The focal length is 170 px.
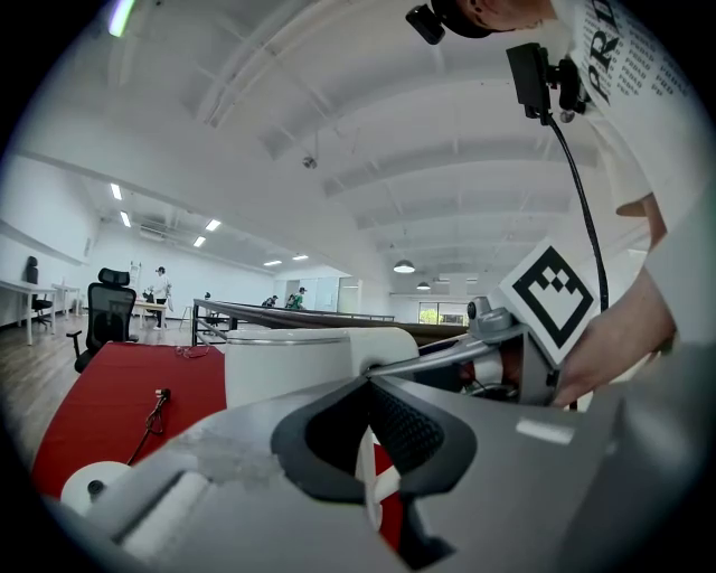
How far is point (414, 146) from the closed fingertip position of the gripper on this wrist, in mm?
3256

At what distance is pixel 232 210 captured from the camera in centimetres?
186.3

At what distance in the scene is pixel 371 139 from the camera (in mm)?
2097

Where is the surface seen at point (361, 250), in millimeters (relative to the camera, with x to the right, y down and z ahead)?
(36, -1187, 4804)

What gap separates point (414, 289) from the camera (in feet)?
18.994

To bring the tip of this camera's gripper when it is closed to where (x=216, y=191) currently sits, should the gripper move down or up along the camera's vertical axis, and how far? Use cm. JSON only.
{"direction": "up", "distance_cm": 135.7}

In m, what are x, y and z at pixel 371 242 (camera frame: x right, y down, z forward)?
(0.363, -1.567, 5.285)

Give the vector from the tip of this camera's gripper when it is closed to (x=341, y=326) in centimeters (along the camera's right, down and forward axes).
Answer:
(-6.1, 4.6, 35.7)

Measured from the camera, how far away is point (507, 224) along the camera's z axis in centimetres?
333.0

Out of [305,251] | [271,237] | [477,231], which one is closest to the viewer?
[271,237]

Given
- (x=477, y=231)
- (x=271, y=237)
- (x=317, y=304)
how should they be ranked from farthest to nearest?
1. (x=317, y=304)
2. (x=477, y=231)
3. (x=271, y=237)

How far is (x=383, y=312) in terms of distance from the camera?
5877mm

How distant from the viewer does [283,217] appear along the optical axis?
102.66 inches

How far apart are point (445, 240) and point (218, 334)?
5.281 m

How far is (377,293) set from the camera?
18.789 ft

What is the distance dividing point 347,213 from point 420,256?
2.870m

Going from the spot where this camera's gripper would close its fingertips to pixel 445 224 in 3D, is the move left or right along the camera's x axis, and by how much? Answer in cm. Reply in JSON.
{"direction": "right", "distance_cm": 219.8}

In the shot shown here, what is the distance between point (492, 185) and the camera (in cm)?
251.1

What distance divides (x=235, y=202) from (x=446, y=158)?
3.321 m

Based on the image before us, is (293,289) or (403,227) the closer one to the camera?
(403,227)

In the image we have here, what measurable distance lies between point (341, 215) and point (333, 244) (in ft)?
2.693

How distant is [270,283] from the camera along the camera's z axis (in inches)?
220.67

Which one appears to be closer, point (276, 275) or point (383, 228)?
point (383, 228)

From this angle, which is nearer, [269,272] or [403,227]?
[403,227]

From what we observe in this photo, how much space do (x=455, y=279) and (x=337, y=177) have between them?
4802 mm

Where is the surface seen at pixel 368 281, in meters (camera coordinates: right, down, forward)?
(0.256, -0.306, 5.395)

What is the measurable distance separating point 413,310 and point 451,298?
54.89 inches
